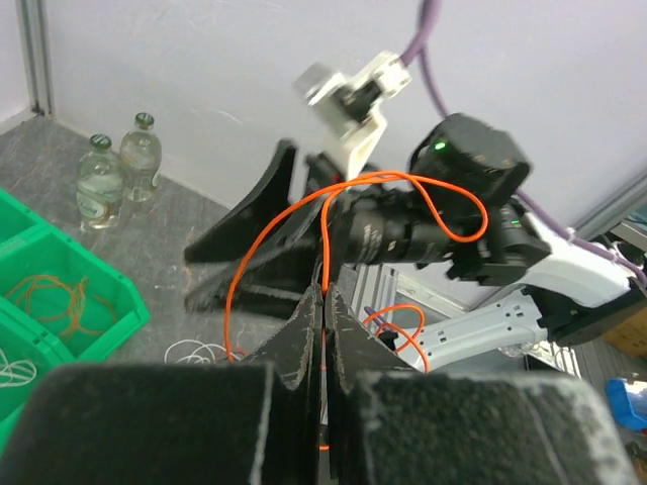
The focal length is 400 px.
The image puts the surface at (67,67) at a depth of 734 mm.
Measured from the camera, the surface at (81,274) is 565 mm away.
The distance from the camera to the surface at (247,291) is 261 mm.
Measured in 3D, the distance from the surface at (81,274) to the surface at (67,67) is 433 mm.
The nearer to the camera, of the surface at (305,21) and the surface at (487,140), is the surface at (487,140).
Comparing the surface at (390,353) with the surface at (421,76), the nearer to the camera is the surface at (390,353).
